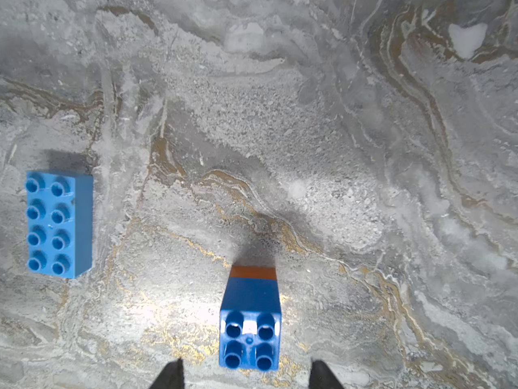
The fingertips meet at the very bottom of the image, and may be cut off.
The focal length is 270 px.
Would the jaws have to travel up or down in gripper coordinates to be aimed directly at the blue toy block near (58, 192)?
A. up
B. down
A
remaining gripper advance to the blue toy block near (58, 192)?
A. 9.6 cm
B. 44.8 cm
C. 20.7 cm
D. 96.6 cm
A
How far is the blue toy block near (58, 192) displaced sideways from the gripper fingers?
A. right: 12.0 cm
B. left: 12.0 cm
B
